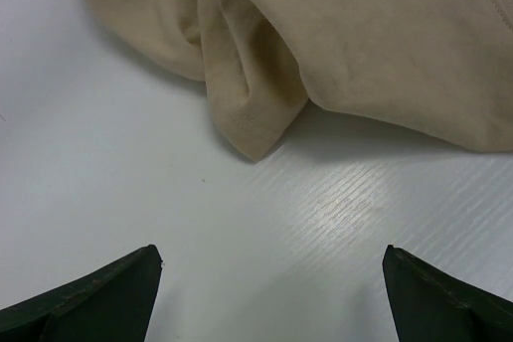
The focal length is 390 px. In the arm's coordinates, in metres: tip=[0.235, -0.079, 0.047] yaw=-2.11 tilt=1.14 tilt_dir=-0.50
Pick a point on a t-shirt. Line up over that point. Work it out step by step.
T-shirt: at (414, 50)
Where the gripper would land: (281, 271)
Error right in the image ≈ 0.064 m
Error up in the image ≈ 0.093 m
Image right, in the arm's axes = (cos(yaw), sin(yaw)) = (cos(-2.11), sin(-2.11)) = (-0.513, -0.858)
Image up, in the arm's axes = (-sin(yaw), cos(yaw)) = (0.858, -0.513)
Move = error right × image right + error up × image up = 0.064 × (-0.513, -0.858) + 0.093 × (0.858, -0.513) = (0.047, -0.103) m
Goal = tip + move = (0.235, -0.079) + (0.047, -0.103) = (0.282, -0.182) m
Distance to move = √(0.047² + (-0.103)²) = 0.113 m
Lined up before the move (within 0.02 m)? 0.113 ≥ 0.02, so no
